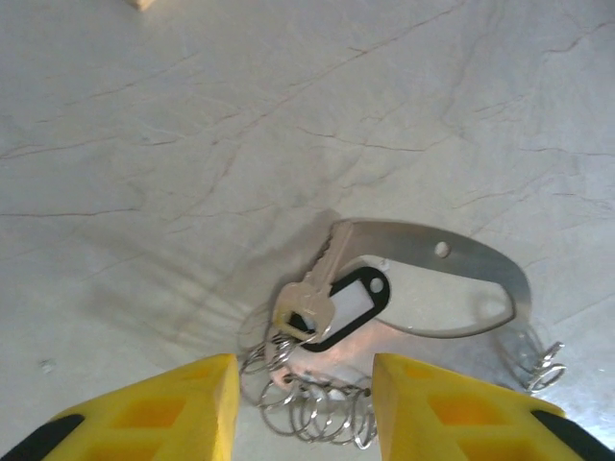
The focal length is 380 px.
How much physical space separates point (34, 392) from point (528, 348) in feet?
0.74

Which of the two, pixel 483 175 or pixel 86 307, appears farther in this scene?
pixel 483 175

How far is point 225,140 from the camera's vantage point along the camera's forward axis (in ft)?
0.48

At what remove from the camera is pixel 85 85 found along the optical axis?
0.430 feet

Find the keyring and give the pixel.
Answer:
(351,305)

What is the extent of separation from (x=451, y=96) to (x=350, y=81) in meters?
0.05

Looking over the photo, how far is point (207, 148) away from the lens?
14.5 centimetres

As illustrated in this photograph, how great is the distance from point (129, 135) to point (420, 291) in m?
0.14

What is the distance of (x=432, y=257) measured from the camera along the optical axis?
0.585 ft

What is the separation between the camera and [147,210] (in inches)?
5.48

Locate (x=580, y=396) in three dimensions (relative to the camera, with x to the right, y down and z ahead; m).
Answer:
(0.159, 0.094, 0.213)

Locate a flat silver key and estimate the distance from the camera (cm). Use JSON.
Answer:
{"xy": [322, 279], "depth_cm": 16.1}

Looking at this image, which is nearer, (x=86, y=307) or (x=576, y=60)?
(x=86, y=307)

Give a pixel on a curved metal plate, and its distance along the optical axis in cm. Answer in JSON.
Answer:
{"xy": [432, 279], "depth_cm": 17.9}

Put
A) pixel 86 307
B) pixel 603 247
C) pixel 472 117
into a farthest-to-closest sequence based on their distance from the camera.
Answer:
pixel 603 247
pixel 472 117
pixel 86 307

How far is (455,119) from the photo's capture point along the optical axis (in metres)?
0.18

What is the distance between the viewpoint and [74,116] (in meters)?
0.13

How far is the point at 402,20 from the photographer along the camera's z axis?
16.8 centimetres

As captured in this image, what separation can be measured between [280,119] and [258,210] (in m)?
0.04

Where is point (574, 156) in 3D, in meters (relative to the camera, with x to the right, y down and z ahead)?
(0.148, -0.041, 0.204)
